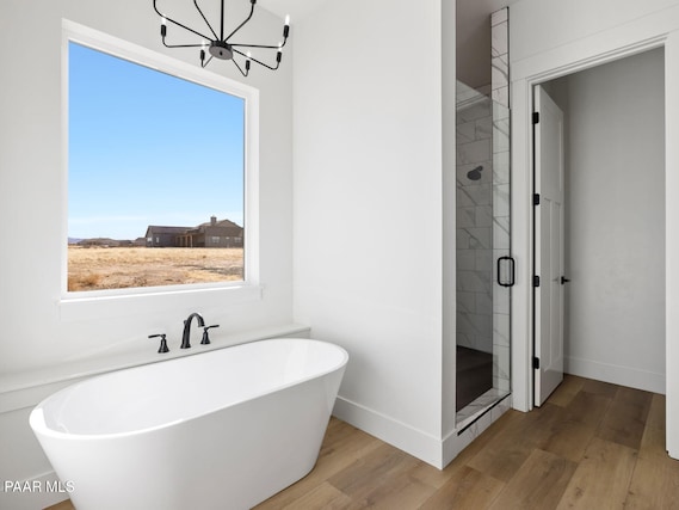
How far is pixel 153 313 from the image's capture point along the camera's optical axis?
2.31 meters

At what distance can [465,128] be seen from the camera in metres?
2.95

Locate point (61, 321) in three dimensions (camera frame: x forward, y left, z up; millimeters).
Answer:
(1970, 1475, -354)

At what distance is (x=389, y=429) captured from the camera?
2340 millimetres

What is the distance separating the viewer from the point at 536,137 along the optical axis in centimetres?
277

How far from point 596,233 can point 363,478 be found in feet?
9.45

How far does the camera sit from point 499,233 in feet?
9.38

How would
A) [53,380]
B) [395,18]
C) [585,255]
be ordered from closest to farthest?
[53,380], [395,18], [585,255]

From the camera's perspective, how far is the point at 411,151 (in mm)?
2221

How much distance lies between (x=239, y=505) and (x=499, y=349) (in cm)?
209

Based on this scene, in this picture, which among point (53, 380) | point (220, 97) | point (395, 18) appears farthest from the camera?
point (220, 97)

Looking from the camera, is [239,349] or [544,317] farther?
[544,317]

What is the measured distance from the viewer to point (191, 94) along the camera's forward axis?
2.64 metres

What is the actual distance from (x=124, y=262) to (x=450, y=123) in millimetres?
2141

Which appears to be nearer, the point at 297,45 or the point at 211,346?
the point at 211,346

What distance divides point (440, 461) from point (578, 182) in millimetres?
2764

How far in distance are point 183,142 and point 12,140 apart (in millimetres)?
964

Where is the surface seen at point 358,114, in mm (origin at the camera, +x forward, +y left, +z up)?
(2512, -128, 949)

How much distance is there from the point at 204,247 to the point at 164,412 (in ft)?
3.71

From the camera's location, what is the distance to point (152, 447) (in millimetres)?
1361

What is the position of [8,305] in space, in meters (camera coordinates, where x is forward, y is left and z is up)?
(1.82, 1.62, -0.24)

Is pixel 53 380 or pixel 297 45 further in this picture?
pixel 297 45

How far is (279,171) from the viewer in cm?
296
